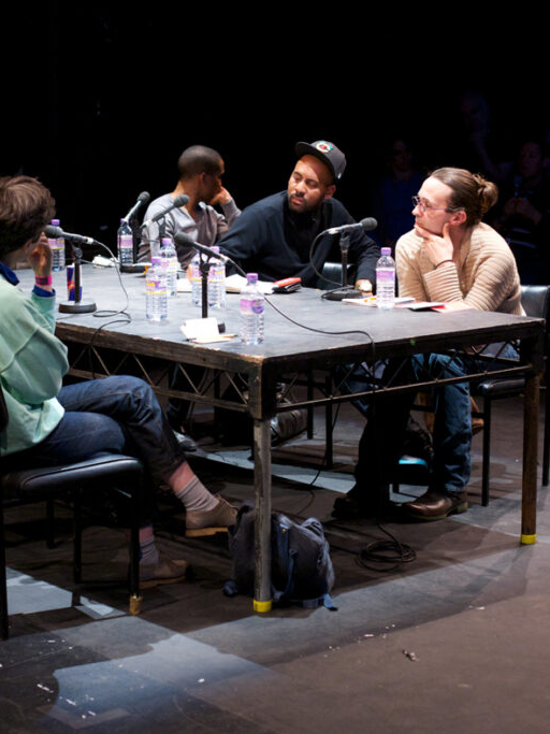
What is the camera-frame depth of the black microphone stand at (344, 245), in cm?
438.3
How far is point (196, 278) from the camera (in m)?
4.355
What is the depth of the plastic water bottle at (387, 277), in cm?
416.8
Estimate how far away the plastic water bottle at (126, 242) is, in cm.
548.0
